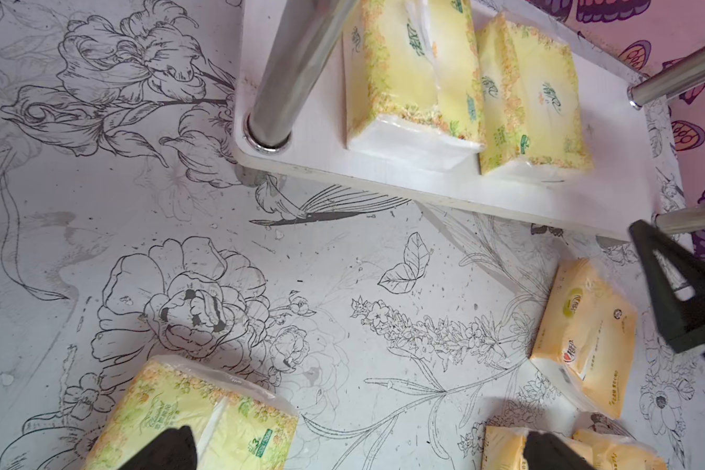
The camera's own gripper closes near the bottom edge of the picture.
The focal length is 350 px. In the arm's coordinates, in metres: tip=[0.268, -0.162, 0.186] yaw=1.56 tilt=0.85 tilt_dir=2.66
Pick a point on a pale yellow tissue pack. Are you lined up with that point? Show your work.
Pale yellow tissue pack: at (242, 430)
Where the gripper would land if it went straight down: (258, 397)
Error right in the image ≈ -0.008 m
Error up in the image ≈ -0.017 m
Image right, in the arm's axes = (cos(yaw), sin(yaw)) = (cos(1.56), sin(1.56)) = (0.011, 1.000)
Image up, in the arm's axes = (-sin(yaw), cos(yaw)) = (-1.000, 0.011)
Move = error right * image right + error up * image up = -0.008 * (0.011, 1.000) + (-0.017) * (-1.000, 0.011) = (0.017, -0.008) m
New position = tip + move = (0.268, -0.162) + (0.017, -0.008) = (0.285, -0.170) m
Length of the move = sqrt(0.017^2 + (-0.008)^2) = 0.019 m
Lined up (within 0.02 m)? 0.019 < 0.02, so yes
